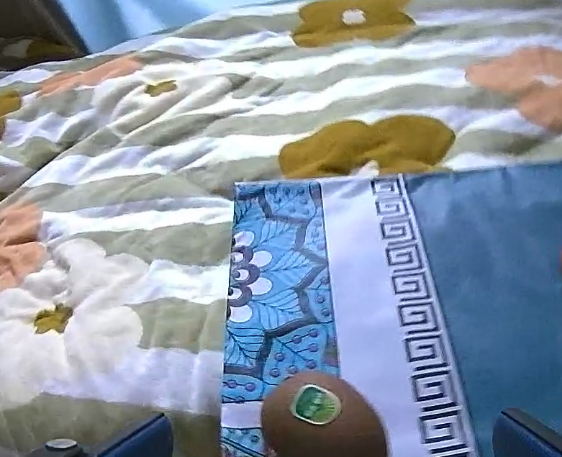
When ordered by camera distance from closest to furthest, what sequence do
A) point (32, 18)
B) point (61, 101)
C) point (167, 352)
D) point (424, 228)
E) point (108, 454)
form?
point (108, 454) → point (424, 228) → point (167, 352) → point (61, 101) → point (32, 18)

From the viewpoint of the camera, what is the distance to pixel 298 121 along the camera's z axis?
2.820 ft

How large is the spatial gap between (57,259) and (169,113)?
346 millimetres

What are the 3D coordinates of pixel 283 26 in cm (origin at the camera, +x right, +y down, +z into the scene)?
(-0.2, -45.7, 115.2)

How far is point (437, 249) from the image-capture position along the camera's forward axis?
340 millimetres

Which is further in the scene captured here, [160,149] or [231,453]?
[160,149]

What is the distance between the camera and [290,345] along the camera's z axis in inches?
11.89

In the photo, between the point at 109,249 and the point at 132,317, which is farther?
the point at 109,249

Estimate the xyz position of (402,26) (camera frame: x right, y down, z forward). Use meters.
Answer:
(0.246, -0.431, 1.059)

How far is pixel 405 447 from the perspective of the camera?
0.797 ft

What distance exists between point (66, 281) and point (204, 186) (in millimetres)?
242

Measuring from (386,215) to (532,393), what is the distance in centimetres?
16.5

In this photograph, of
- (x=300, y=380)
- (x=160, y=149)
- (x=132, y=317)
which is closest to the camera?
(x=300, y=380)

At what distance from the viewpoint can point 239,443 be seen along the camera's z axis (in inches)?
10.15

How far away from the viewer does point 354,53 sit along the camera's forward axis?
3.288 feet

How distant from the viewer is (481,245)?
1.103ft

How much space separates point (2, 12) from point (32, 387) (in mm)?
1314

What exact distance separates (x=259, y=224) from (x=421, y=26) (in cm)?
84.6

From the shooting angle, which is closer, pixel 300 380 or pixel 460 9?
pixel 300 380

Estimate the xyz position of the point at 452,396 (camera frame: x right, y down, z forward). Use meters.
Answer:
(0.089, 0.087, 0.259)

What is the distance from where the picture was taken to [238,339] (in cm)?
31.0

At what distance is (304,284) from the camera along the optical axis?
335 millimetres

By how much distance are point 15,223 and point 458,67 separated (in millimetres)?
803
